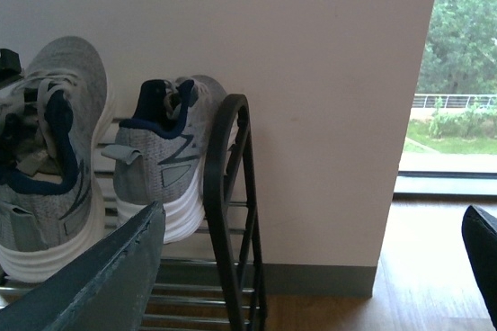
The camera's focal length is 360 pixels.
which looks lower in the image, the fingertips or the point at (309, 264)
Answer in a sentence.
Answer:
The point at (309, 264) is lower in the image.
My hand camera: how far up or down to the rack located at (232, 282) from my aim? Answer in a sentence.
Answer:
It's 229 millimetres down.
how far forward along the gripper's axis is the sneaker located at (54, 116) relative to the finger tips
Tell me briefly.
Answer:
About 172 millimetres.
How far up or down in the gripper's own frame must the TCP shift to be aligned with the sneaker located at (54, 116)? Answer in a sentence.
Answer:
Move 58 millimetres down.
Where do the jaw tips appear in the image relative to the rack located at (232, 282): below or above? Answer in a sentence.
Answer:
In the image, the jaw tips are above the rack located at (232, 282).
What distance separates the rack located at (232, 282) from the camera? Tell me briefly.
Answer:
About 346 millimetres.
